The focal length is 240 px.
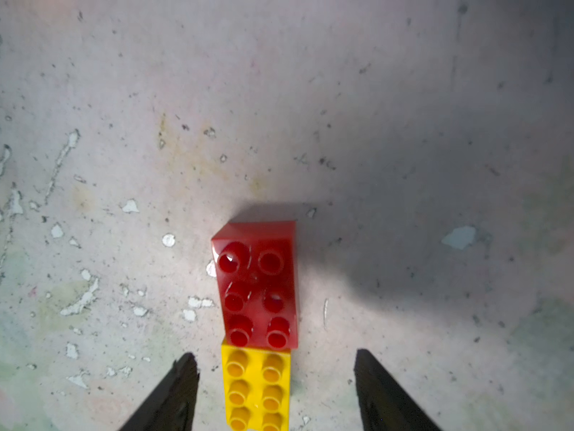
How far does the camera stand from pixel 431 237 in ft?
0.34

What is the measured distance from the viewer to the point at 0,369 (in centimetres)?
15.5

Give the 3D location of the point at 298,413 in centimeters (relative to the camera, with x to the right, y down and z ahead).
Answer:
(0.6, 10.6, 13.7)

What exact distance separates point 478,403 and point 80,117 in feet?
0.75

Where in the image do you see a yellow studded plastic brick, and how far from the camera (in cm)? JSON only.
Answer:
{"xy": [258, 388], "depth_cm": 11.0}

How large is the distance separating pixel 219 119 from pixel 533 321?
0.509 feet

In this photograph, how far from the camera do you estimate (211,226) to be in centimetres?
11.3

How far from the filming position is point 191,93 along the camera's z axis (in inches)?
3.90

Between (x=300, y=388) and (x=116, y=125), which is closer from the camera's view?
(x=116, y=125)

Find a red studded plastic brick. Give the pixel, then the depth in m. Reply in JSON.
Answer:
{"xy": [258, 287], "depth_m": 0.096}

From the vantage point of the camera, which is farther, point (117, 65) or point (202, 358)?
point (202, 358)

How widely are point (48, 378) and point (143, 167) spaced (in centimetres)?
16.6

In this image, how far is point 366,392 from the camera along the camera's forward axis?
83 millimetres

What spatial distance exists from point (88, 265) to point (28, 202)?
1.72 inches

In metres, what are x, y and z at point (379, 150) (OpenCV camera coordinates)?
(0.035, -0.023, 0.098)

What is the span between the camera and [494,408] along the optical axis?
4.84 inches

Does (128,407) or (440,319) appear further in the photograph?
(128,407)

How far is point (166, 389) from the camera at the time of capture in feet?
0.23

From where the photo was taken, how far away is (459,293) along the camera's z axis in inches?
4.31
